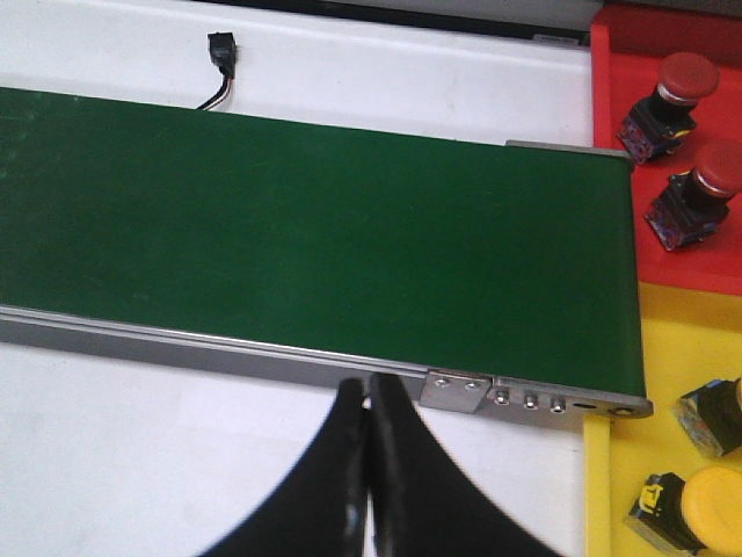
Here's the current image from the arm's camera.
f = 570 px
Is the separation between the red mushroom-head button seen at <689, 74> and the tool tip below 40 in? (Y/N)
Y
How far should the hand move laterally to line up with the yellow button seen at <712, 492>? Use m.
Right by 0.151 m
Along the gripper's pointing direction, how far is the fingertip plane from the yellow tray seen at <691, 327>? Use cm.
23.8 cm
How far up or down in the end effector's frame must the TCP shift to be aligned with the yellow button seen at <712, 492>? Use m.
Down by 0.115 m
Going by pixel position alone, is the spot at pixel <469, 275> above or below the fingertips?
Above
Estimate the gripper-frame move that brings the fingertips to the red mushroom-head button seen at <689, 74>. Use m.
Right by 0.202 m, up by 0.055 m, forward by 0.293 m
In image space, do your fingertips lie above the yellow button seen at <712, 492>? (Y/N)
Y
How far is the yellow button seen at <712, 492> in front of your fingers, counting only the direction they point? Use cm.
10.9 cm
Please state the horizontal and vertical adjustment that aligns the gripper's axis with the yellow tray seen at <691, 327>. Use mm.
Right by 205 mm, down by 98 mm
